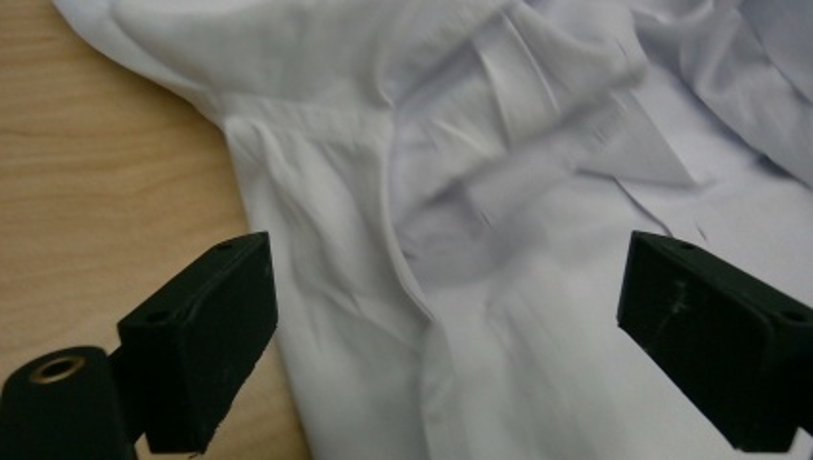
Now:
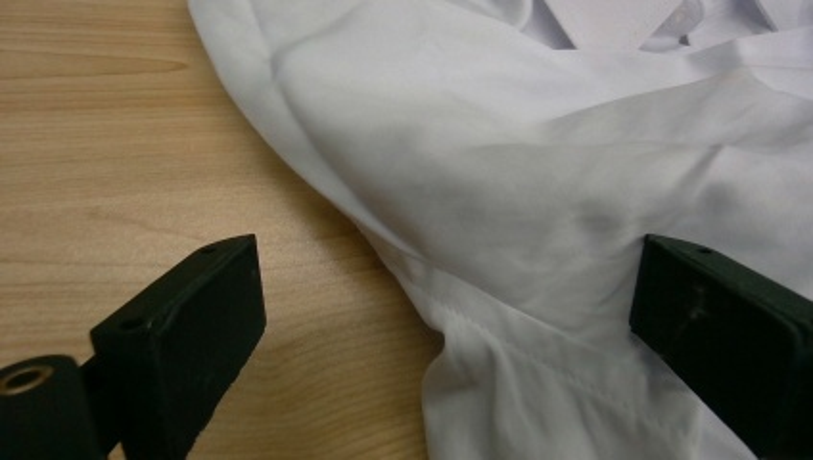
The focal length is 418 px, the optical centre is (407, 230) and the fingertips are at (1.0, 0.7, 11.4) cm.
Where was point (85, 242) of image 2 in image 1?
out of view
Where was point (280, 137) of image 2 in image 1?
[117, 50]
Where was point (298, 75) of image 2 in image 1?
[126, 6]
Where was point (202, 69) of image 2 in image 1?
[66, 39]
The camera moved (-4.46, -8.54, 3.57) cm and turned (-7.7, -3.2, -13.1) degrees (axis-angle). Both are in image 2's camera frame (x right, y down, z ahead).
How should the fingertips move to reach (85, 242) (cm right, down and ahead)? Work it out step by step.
In image 1: out of view, so can't triangulate
Estimated depth: about 12.1 cm
Right of the camera = (x - centre x) * depth / focal length = (85 - 407) * 12.1 / 418 = -9.3 cm
Down from the camera = (y - centre y) * depth / focal length = (242 - 230) * 12.1 / 418 = 0.3 cm
From the fingertips = (right, down, depth) - fingertips = (-9.3, 0.3, 12.1) - (1.0, 0.7, 11.4) = (-10.3, -0.4, 0.7) cm
Between the fingers? no
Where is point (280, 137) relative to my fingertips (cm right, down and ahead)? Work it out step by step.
In image 1: (117, 50)
Lens distortion: small
Corrected for the turn = (117, 50) rotated by (7.7, 3.2, 13.1) degrees = (185, -76)
Parallax in y = -76 - 137 = -213 px
Pixels from centre = -76 - 230 = -306 px
Depth = (focal length * move down - pixels from centre * move ahead) / parallax = (418 * (-8.54) - (-306) * 3.57) / (-213) = (-3569.72 - (-1092.42)) / (-213) = -2477.3 / (-213) = 11.6 cm
Right of the camera = (x - centre x) * depth / focal length = (280 - 407) * 11.6 / 418 = -3.5 cm
Down from the camera = (y - centre y) * depth / focal length = (137 - 230) * 11.6 / 418 = -2.6 cm
From the fingertips = (right, down, depth) - fingertips = (-3.5, -2.6, 11.6) - (1.0, 0.7, 11.4) = (-4.5, -3.3, 0.2) cm
Between the fingers? no
